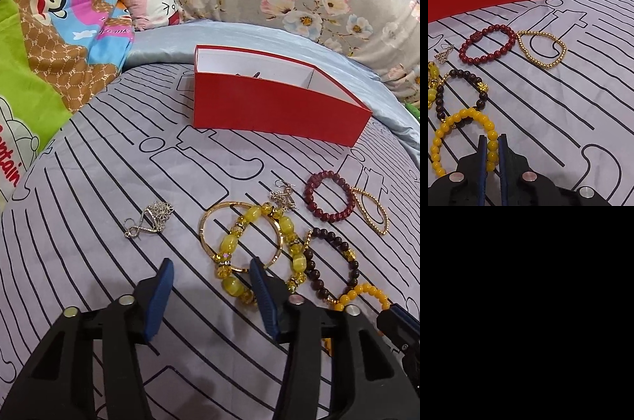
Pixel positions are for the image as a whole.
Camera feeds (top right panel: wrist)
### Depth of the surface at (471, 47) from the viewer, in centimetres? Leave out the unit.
20.1

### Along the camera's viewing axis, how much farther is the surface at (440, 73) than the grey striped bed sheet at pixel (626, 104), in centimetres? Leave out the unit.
3.9

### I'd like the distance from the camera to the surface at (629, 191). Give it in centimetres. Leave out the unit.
11.1

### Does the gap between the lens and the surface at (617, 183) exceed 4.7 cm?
yep

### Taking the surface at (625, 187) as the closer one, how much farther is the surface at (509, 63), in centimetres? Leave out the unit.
7.0

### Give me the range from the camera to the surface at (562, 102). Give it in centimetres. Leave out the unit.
15.5

